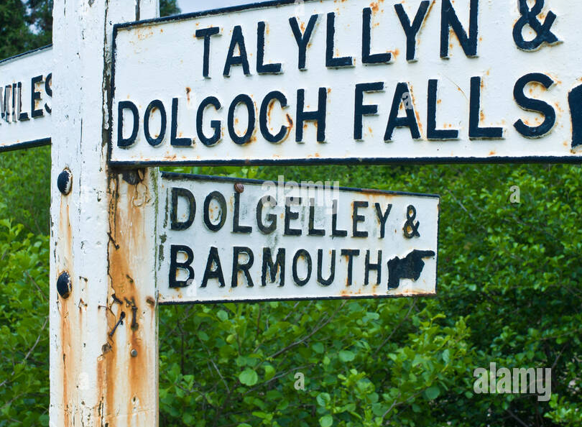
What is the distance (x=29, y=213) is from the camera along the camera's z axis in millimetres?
8349

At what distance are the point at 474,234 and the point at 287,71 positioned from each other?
15.4 ft

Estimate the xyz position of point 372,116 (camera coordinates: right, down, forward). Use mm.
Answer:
(141, -167, 1492)

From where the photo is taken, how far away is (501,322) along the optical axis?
569 cm

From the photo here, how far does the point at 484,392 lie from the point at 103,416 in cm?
393

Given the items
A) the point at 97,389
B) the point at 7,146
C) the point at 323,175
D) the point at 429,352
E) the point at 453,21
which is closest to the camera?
the point at 453,21

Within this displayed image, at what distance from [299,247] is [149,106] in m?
0.54

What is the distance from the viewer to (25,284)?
4.07 metres

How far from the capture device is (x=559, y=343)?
17.7 feet

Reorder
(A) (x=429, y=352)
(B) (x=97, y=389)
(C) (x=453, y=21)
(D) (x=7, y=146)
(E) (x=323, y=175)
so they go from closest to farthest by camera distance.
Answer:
1. (C) (x=453, y=21)
2. (B) (x=97, y=389)
3. (D) (x=7, y=146)
4. (A) (x=429, y=352)
5. (E) (x=323, y=175)

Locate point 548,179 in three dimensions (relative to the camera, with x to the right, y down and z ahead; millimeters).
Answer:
(1735, -230, 5791)

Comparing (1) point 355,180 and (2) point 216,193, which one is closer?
(2) point 216,193

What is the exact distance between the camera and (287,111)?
1.58 meters

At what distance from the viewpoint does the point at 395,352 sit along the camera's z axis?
4801mm

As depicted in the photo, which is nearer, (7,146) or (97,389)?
(97,389)

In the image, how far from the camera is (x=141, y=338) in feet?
5.79

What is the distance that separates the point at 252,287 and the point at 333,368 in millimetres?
2072

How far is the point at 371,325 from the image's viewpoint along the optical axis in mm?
4229

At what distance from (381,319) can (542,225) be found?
1.63m

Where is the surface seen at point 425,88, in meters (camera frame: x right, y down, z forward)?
(0.22, -0.21, 1.44)

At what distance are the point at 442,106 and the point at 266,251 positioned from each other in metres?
0.72

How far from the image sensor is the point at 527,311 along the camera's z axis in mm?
5668

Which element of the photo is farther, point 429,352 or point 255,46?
point 429,352
